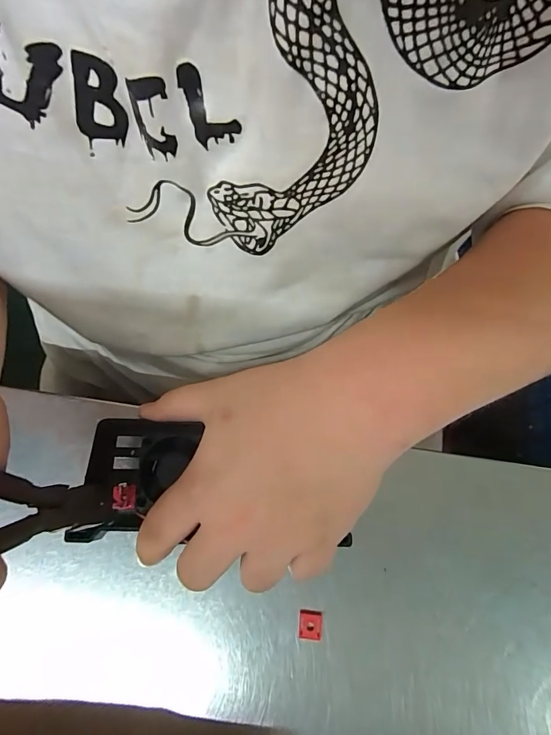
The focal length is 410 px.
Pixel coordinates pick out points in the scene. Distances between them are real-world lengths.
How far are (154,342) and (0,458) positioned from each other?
0.12 m

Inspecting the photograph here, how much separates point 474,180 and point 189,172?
0.14 meters

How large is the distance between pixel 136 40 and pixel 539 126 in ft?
0.51

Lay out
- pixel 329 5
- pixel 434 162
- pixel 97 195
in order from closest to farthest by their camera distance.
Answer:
pixel 329 5, pixel 434 162, pixel 97 195

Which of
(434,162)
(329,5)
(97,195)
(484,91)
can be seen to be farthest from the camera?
(97,195)

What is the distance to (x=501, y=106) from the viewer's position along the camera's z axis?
158 mm

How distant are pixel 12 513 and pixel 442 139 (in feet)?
0.81

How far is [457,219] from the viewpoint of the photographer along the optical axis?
21.3 cm

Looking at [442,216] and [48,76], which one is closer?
[48,76]

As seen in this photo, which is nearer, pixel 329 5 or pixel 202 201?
pixel 329 5

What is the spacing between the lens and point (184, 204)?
0.710 ft

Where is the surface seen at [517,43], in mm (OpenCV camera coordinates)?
(85, -113, 141)

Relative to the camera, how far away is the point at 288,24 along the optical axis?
136 mm

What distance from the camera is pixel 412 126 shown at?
0.544ft

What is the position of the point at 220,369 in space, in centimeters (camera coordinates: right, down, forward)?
(-4.2, 0.2, 31.1)

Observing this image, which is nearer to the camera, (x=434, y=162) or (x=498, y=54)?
(x=498, y=54)

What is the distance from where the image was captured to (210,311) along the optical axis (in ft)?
0.87

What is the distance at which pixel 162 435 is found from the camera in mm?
229

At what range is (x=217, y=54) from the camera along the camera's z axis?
151mm

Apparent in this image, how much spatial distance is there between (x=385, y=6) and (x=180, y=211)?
0.417 feet

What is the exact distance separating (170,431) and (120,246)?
0.11m

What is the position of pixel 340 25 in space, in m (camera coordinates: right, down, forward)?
(0.022, -0.116, 0.138)

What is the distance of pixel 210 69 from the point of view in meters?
0.15
